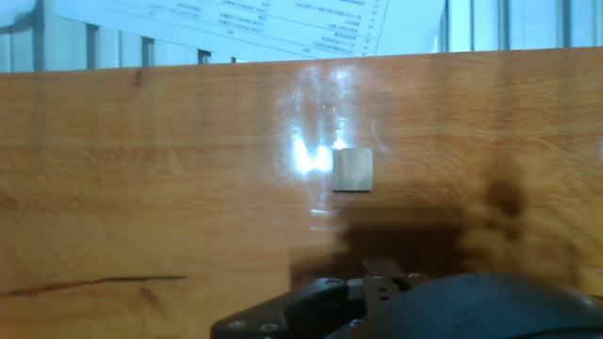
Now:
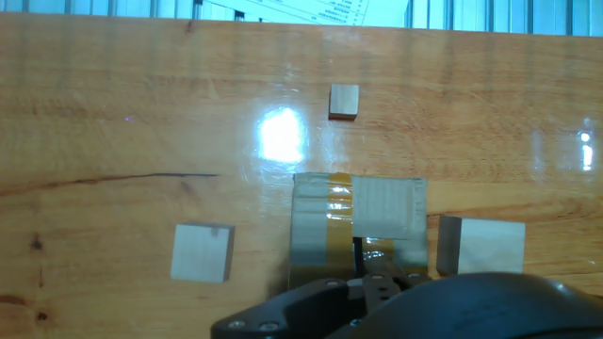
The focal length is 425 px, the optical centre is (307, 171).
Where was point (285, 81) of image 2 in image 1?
[273, 142]
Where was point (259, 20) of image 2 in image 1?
[232, 60]
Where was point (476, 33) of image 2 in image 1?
[545, 51]
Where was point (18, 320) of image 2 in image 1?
out of view
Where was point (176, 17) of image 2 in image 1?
[121, 66]
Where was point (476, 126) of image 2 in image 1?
[550, 189]
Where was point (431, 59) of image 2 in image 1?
[479, 96]
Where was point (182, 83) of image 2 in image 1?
[134, 155]
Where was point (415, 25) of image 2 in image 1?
[453, 48]
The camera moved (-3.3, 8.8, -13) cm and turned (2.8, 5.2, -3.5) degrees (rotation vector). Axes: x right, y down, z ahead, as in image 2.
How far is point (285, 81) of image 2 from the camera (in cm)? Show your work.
In image 1: (273, 142)
Lens distortion: small
Without the rotation = (273, 142) rotated by (-2.8, -5.2, 3.5) degrees = (235, 159)
Parallax in y = 159 − 81 = 78 px
Pixels from centre = 159 − 171 = -12 px
Depth = (focal length × move down − pixels from centre × move ahead) / parallax = (425 × 8.8 − (-12) × (-13)) / 78 = (3740 − 156) / 78 = 3584 / 78 = 45.9 cm
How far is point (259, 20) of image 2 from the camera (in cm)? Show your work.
In image 1: (232, 60)
Lens distortion: small
Without the rotation = (232, 60) rotated by (-2.8, -5.2, 3.5) degrees = (199, 74)
Parallax in x = 199 − 259 = -60 px
Pixels from centre = 199 − 307 = -108 px
Depth = (focal length × move right − pixels from centre × move ahead) / parallax = (425 × (-3.3) − (-108) × (-13)) / (-60) = (-1402.5 − 1404) / (-60) = -2806.5 / (-60) = 46.8 cm
